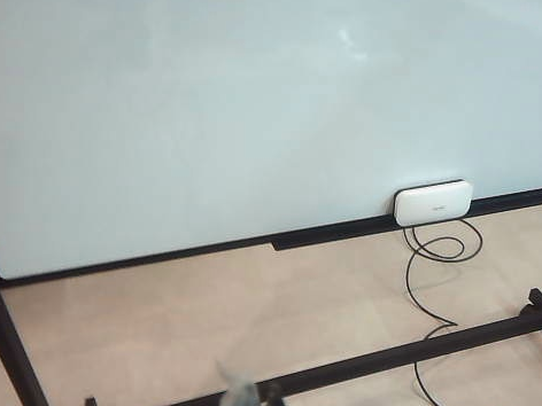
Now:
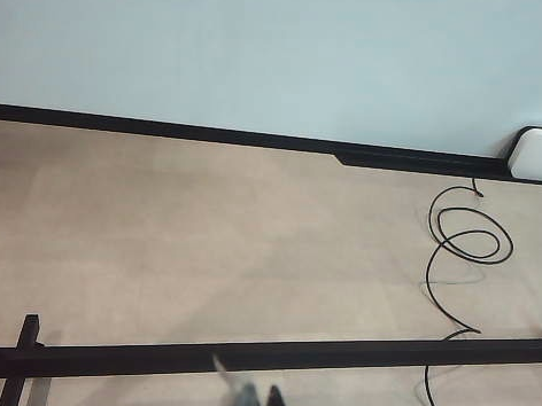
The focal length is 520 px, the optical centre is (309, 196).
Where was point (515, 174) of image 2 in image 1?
[400, 224]
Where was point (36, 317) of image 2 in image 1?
[93, 399]
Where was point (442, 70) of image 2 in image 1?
[325, 173]
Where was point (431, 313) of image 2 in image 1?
[417, 316]
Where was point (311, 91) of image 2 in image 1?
[241, 208]
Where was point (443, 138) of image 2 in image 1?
[343, 211]
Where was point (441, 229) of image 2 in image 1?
[416, 238]
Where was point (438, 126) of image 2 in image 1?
[336, 206]
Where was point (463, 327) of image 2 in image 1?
[445, 322]
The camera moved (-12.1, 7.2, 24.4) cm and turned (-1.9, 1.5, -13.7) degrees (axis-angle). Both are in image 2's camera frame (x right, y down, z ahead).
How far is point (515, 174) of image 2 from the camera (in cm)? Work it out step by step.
Match in image 1: (400, 224)
Lens distortion: small
With the camera's turn undone = (400, 224) rotated by (1.9, -1.5, 13.7) degrees = (379, 226)
Shift in x = 379 - 515 = -136 px
Pixels from centre = 379 - 309 = 70 px
Depth = (focal length · move right - pixels from centre · move ahead) / shift = (520 · (-12.1) - 70 · 24.4) / (-136) = (-6292 - 1708) / (-136) = -8000 / (-136) = 58.8 cm
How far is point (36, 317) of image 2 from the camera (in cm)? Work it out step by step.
Match in image 1: (93, 399)
Lens distortion: small
With the camera's turn undone = (93, 399) rotated by (1.9, -1.5, 13.7) degrees = (39, 324)
Shift in y = 324 - 317 = 7 px, too small to triangulate
Estimated depth ≈ 98.7 cm
